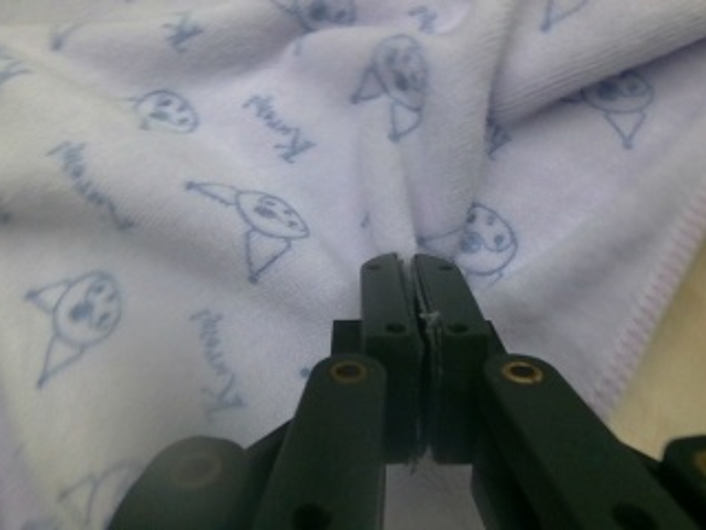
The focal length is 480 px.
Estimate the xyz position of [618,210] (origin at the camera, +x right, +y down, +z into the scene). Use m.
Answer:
(0.062, -0.013, 0.110)

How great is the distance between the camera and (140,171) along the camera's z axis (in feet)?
0.37

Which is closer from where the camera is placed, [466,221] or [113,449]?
[113,449]

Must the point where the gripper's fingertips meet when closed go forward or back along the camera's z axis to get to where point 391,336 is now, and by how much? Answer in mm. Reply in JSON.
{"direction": "back", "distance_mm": 36}

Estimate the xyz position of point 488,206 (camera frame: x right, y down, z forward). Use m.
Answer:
(0.034, -0.015, 0.120)

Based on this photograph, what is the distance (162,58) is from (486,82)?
0.10 m

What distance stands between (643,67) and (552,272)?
78 millimetres

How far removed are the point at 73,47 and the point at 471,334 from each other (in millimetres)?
151

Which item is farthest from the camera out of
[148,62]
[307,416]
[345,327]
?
[148,62]

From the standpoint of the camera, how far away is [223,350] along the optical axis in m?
0.10

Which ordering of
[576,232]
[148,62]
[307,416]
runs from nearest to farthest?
1. [307,416]
2. [576,232]
3. [148,62]

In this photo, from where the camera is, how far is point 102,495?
0.09 metres

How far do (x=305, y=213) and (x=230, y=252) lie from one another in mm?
22

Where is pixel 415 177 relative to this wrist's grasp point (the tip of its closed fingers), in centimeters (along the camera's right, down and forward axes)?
(0.4, -2.8, 0.7)

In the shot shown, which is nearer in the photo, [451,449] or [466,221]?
[451,449]

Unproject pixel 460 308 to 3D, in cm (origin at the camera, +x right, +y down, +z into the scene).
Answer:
(1.8, 0.7, 8.2)

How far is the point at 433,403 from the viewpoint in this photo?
0.08 m

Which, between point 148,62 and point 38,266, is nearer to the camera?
point 38,266

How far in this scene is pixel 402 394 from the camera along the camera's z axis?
0.08 metres

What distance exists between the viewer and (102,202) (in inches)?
4.37

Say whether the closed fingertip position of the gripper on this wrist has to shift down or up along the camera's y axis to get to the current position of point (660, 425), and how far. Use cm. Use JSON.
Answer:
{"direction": "down", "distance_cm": 2.5}

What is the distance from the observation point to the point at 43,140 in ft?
0.40

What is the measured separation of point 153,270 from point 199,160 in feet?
0.11

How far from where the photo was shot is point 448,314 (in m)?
0.08

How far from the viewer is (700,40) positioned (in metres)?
0.14

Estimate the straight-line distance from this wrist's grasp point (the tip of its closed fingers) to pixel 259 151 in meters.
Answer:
0.06

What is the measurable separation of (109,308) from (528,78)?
11.7 cm
